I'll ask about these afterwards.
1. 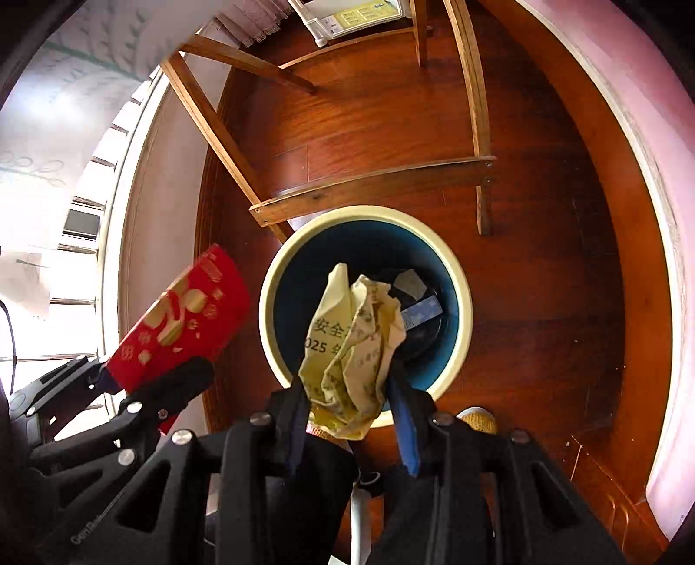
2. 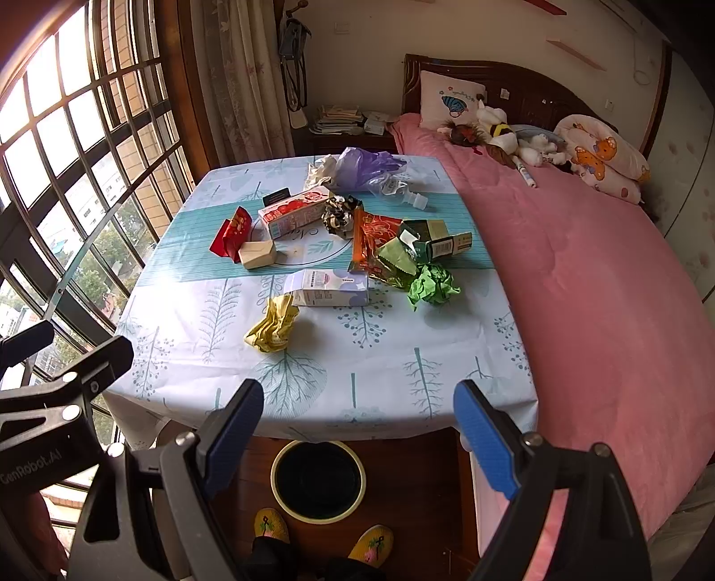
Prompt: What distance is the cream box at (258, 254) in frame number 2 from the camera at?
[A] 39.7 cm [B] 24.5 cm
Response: A

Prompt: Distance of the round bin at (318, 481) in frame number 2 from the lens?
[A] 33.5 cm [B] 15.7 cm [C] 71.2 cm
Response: C

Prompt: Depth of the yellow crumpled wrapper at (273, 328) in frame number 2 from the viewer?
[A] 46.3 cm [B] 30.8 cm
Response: B

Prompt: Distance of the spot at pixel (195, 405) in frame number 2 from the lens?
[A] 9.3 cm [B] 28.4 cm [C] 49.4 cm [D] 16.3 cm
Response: B

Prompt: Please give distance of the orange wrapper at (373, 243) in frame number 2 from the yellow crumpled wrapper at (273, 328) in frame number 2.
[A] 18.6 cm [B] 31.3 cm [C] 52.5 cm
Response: A

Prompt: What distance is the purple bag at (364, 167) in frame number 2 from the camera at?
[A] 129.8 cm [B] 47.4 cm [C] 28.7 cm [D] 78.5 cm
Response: B

